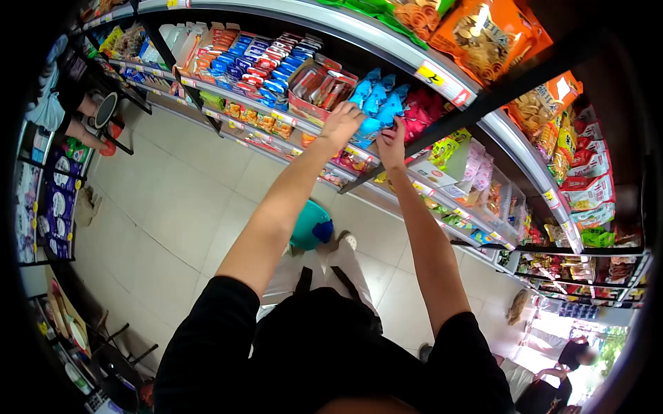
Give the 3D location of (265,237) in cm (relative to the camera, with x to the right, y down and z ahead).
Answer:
(-7.8, 3.7, 22.2)

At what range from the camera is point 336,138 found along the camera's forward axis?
40.7cm

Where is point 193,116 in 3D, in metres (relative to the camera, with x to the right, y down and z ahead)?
(-0.992, -0.607, 1.128)

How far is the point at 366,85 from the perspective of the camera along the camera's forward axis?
20.24 inches

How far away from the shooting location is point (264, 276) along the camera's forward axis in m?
0.204

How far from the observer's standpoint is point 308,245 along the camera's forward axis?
1.250 meters

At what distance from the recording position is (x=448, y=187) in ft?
2.217

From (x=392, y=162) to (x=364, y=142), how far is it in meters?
0.214

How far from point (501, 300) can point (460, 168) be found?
231.0 cm

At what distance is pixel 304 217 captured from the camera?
129.3 cm

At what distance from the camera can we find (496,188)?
2.335 feet

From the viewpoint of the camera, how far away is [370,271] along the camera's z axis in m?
1.405

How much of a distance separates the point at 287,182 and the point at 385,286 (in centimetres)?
135.6

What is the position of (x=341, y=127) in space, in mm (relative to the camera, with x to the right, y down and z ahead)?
(9, -154, 410)

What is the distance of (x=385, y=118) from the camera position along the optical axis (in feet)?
1.700
